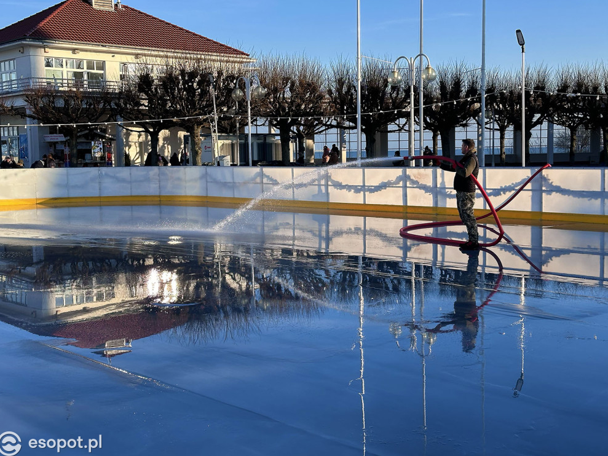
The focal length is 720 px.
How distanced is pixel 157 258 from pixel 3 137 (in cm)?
4169

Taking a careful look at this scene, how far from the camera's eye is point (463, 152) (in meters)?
12.4

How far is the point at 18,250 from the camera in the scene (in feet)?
44.9

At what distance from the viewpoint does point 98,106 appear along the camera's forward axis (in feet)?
148

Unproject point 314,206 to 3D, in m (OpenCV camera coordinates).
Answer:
(0.33, -0.68, 22.42)

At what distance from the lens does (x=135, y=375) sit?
18.9ft

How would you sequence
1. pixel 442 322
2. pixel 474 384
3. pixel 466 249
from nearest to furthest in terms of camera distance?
pixel 474 384, pixel 442 322, pixel 466 249

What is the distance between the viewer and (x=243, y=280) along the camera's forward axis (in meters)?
9.96

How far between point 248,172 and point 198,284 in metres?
15.2

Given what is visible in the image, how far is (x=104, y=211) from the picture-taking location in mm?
22622

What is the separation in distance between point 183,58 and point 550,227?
120 feet

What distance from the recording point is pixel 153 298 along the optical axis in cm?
888

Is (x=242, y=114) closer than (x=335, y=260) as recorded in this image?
No

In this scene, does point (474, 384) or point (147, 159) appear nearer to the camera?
point (474, 384)

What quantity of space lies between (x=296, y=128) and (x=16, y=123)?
61.7ft

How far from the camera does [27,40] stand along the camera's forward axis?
46.0 metres

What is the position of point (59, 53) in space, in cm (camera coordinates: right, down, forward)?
(-1627, -1163, 4786)

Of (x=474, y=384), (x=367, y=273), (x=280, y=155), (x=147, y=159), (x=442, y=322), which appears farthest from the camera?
(x=280, y=155)

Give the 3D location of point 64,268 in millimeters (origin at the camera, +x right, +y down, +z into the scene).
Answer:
(-3801, 648, 11416)

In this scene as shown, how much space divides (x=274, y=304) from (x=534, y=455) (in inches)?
178

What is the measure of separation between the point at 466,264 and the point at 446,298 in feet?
8.73

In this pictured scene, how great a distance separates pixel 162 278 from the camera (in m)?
10.3

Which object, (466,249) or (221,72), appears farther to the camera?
(221,72)
